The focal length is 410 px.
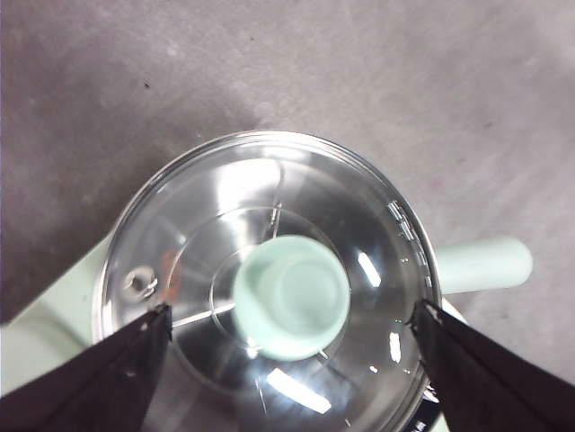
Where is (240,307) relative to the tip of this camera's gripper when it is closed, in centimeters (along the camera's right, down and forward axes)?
(-2.2, 0.7, 4.0)

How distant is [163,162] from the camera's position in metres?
0.329

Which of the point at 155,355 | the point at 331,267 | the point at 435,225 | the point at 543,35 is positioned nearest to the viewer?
the point at 155,355

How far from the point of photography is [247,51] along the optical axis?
1.201ft

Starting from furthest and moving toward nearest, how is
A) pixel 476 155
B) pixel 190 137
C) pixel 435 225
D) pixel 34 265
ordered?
pixel 476 155, pixel 435 225, pixel 190 137, pixel 34 265

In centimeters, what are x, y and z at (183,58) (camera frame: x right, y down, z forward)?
(-9.5, -13.6, 35.1)

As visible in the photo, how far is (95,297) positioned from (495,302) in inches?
13.21

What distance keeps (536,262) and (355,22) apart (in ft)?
0.948

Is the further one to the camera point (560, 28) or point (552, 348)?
point (560, 28)

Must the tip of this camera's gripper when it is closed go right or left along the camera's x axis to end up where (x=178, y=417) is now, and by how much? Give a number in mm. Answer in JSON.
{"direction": "left", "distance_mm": 52}

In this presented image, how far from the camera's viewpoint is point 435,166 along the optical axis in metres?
0.386

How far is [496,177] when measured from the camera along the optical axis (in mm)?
399

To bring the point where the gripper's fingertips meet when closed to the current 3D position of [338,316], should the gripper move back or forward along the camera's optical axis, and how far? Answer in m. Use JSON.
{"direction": "forward", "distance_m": 0.026}

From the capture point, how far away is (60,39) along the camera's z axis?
330 millimetres

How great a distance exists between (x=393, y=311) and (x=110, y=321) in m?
0.132

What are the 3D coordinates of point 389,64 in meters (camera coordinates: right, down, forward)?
(0.092, -0.147, 0.397)

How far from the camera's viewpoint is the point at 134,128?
33.0 cm

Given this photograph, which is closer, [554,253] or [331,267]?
[331,267]

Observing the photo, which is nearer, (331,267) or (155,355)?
(155,355)

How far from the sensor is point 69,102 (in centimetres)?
32.2

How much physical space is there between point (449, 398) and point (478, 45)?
0.425m

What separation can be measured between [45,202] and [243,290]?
0.221 meters

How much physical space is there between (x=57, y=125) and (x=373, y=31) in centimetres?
29.5

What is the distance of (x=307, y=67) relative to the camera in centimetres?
37.7

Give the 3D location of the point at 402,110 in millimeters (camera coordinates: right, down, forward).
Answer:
(104, -101, 390)

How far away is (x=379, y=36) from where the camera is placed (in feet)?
1.319

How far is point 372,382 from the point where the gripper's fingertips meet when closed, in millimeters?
99
